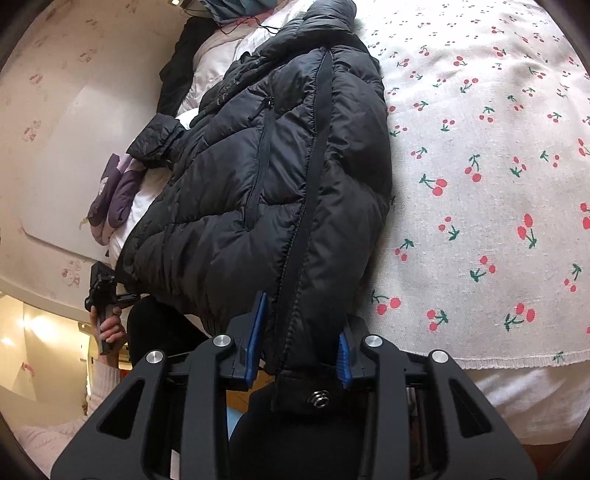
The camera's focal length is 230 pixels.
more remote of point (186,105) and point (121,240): point (186,105)
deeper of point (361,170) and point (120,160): point (120,160)
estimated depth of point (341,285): 106 millimetres
